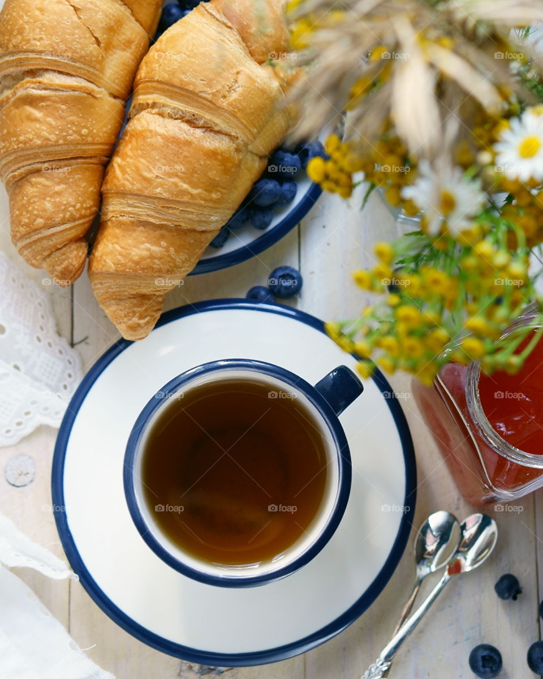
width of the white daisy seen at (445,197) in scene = 21 mm
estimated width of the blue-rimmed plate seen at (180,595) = 155 mm
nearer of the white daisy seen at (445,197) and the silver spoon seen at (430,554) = The white daisy
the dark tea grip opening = 79 mm
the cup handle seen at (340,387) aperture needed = 15 mm
